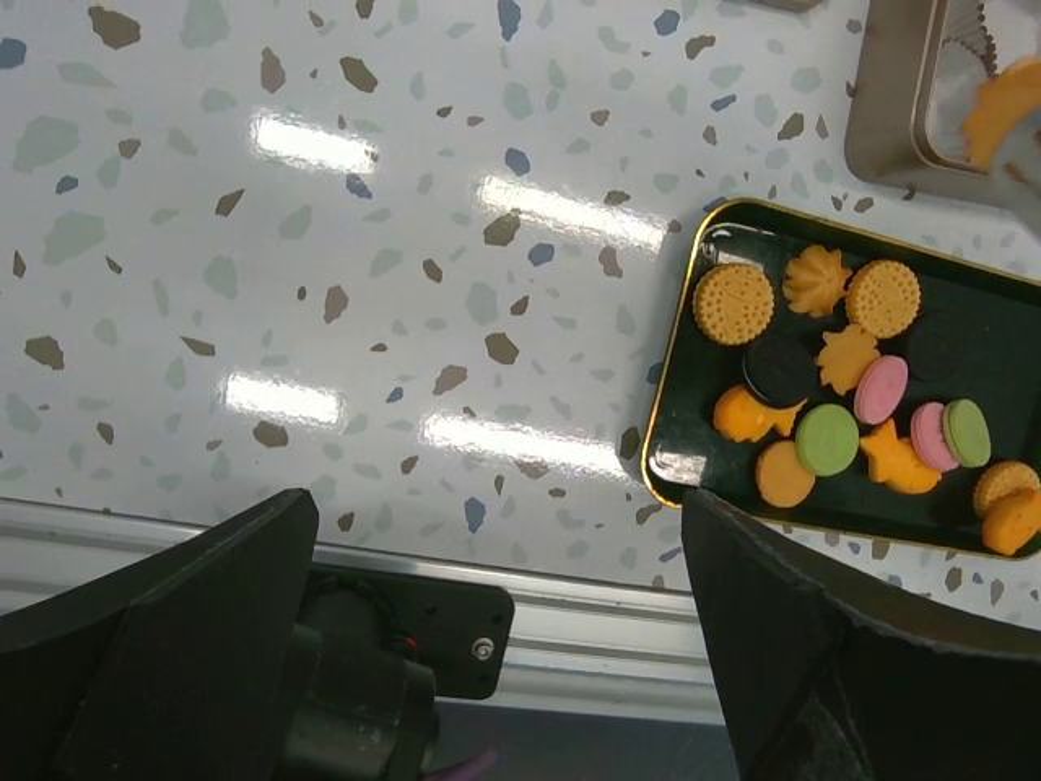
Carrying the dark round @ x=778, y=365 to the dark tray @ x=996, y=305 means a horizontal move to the right in the frame.
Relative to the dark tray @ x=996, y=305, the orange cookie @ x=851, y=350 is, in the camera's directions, 11.4 cm left, 3.3 cm down and 3.2 cm back.
